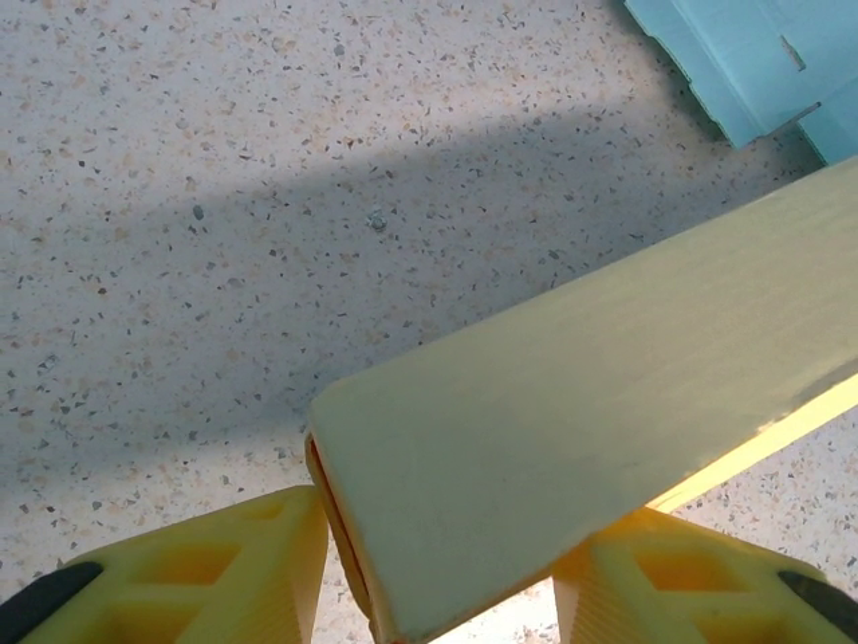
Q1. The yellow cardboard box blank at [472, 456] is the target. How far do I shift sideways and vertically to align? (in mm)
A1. 6mm right, 17mm up

